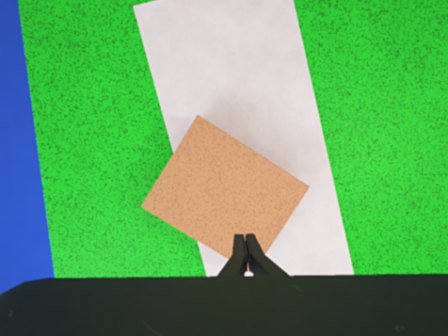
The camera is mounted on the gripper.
Operator: Do you think pixel <438, 78> or pixel <190, 146> is closer to the camera?
Robot: pixel <190, 146>
Operator: What's the camera's distance to the box at <223, 190> (millimeters)?
Robot: 321
Operator: dist pixel <438, 78> to the box at <223, 190> (millimeters)?
Robot: 393
Operator: Which sits closer to the camera, pixel <236, 168> or pixel <377, 180>, in this frame?
Robot: pixel <236, 168>
